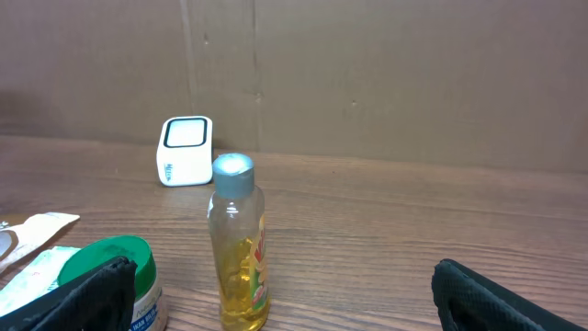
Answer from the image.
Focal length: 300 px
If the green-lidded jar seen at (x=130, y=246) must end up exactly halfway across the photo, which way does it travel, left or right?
right

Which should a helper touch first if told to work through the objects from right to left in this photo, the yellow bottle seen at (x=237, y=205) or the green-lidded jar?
the yellow bottle

